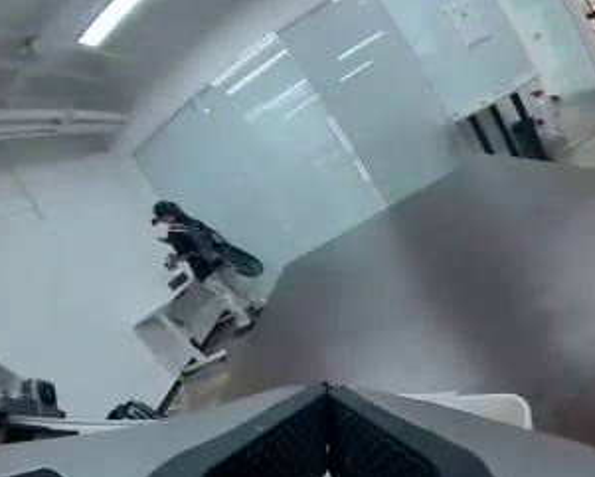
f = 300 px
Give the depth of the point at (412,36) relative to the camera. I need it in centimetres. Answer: 241 centimetres
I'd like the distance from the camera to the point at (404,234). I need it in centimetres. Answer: 68 centimetres
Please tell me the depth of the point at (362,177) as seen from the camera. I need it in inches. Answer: 117 inches
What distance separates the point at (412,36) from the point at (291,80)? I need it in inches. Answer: 50 inches
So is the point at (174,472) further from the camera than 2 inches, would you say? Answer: Yes
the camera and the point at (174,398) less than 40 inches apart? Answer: No
